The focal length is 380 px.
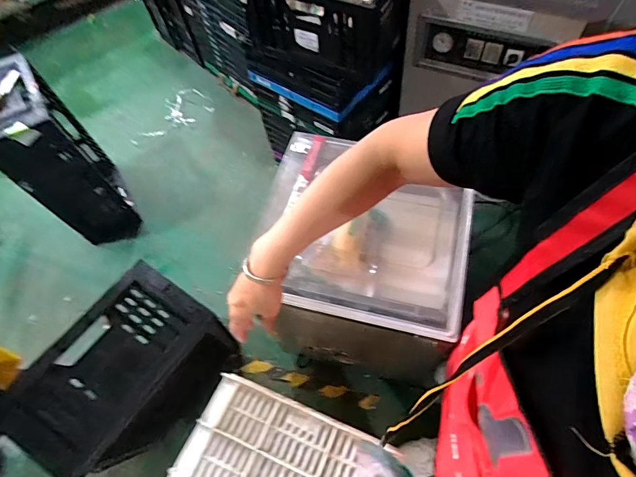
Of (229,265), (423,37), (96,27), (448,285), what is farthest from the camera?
(96,27)

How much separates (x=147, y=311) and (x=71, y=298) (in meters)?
0.866

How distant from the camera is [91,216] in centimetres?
147.8

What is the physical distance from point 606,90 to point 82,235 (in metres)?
1.734

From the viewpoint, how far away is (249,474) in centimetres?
69.5

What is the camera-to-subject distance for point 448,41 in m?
1.073

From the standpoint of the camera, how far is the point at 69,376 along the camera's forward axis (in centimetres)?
79.9

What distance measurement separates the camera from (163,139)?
1832 millimetres

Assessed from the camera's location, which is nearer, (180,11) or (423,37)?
(423,37)

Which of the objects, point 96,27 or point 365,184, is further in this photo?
point 96,27

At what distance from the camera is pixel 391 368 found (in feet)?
3.996

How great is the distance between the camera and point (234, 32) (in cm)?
155.4

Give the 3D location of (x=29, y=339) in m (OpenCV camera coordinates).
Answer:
(-1.042, 0.368, 1.472)

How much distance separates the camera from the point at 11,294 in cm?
155.7

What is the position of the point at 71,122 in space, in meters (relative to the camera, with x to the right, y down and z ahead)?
(-0.949, -0.449, 1.558)

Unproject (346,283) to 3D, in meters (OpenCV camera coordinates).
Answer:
(0.064, 0.095, 0.800)

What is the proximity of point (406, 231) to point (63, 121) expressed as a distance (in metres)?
1.427

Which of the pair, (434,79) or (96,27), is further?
(96,27)

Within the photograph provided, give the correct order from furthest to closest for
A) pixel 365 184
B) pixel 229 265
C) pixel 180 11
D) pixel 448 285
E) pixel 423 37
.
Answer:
pixel 180 11 > pixel 229 265 > pixel 423 37 > pixel 448 285 > pixel 365 184

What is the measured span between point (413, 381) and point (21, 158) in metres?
1.429

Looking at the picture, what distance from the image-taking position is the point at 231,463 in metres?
0.704

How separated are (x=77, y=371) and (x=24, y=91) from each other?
0.989m

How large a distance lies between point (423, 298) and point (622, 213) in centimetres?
61.1
